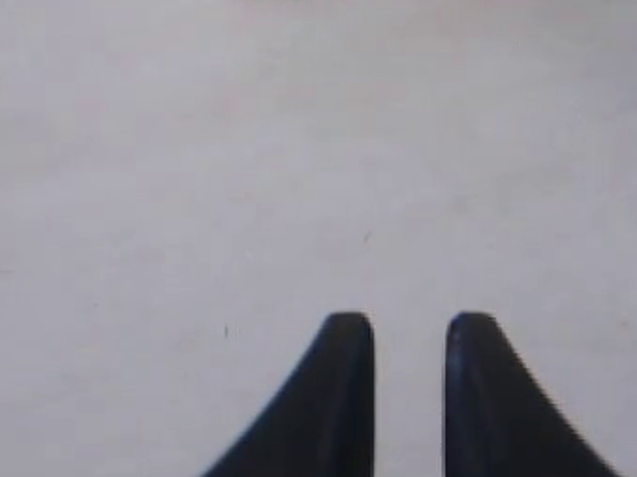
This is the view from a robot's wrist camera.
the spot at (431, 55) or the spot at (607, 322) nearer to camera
The spot at (607, 322) is closer to the camera.
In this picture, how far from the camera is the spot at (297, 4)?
Close to 22.7 inches.
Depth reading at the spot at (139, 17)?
I'd estimate 22.5 inches.
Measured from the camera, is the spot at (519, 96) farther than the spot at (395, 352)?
Yes.
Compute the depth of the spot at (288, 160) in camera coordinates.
Depth: 19.6 inches.
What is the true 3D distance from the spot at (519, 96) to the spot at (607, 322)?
The distance is about 6.0 inches.
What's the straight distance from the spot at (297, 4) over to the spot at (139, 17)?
Roughly 3.8 inches.
